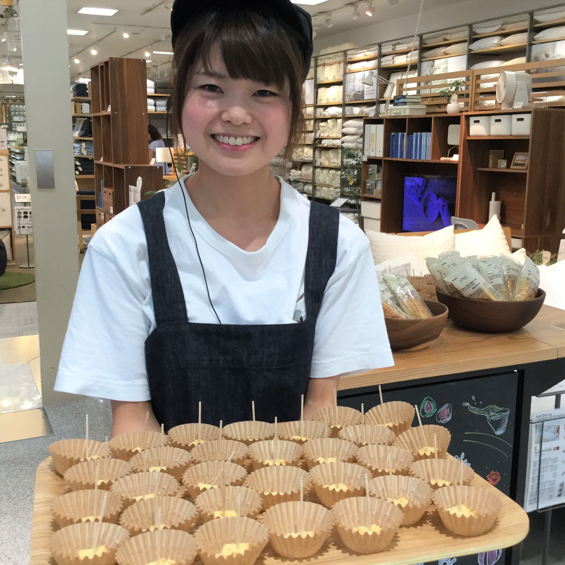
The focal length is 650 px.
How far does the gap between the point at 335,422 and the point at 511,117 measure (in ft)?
17.0

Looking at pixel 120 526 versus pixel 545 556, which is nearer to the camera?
pixel 120 526

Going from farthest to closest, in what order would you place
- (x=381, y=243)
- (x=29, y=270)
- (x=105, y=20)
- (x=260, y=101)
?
(x=105, y=20), (x=29, y=270), (x=381, y=243), (x=260, y=101)

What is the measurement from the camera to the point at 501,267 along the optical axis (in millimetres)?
2336

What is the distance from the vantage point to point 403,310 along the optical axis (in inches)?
84.9

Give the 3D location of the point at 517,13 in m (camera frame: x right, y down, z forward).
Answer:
(2.57, -2.94, 7.06)

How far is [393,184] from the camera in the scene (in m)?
7.64

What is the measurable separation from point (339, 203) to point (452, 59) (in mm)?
3372

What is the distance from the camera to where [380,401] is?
1913 millimetres

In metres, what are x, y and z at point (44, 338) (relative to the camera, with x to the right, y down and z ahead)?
(-1.35, 0.32, 3.67)

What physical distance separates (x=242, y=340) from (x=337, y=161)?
951 centimetres

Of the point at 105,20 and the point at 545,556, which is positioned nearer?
the point at 545,556

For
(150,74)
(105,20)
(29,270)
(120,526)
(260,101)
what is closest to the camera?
(120,526)

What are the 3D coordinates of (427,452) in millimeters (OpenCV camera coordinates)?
(221, 259, 982)

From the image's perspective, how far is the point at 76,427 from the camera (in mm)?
3424

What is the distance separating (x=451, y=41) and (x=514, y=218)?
3.07 metres

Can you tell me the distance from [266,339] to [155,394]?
0.79ft

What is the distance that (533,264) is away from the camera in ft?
7.76

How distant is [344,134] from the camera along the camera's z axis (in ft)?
32.6

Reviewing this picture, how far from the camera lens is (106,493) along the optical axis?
0.82m

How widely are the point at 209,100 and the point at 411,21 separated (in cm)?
867

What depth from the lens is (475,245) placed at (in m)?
3.75

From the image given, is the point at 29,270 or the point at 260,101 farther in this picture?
the point at 29,270
